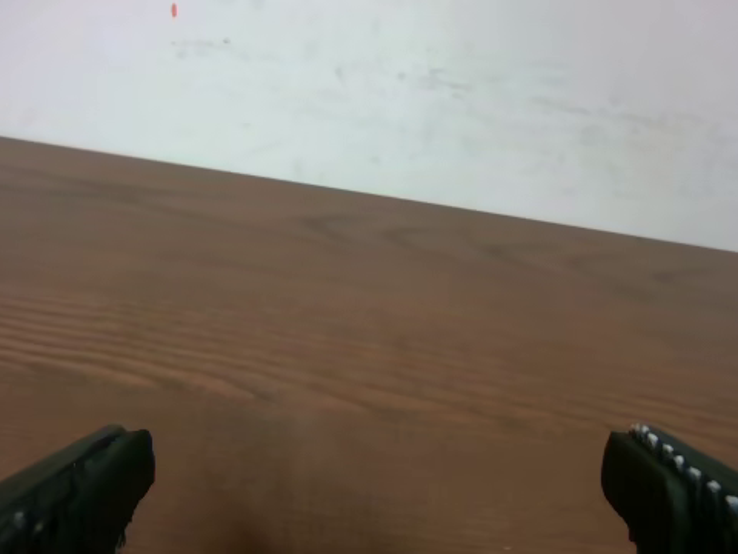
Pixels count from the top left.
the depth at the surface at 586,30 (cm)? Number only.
51.4
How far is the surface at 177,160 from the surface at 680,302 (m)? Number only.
0.580
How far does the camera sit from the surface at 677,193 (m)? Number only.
0.605
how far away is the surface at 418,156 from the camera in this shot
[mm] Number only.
584
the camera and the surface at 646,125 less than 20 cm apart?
No.
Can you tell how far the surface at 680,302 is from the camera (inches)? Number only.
20.2
